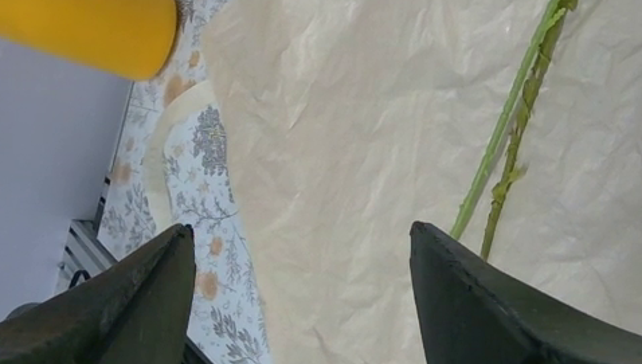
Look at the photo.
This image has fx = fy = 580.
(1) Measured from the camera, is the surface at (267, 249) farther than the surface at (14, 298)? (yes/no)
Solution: no
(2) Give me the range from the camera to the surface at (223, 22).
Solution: 580 millimetres, roughly.
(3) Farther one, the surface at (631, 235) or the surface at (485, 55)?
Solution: The surface at (485, 55), I'd say.
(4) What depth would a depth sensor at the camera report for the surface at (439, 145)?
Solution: Somewhere near 382 millimetres.
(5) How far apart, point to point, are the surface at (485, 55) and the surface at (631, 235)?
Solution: approx 137 millimetres
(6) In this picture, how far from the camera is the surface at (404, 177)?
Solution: It's roughly 400 millimetres from the lens.
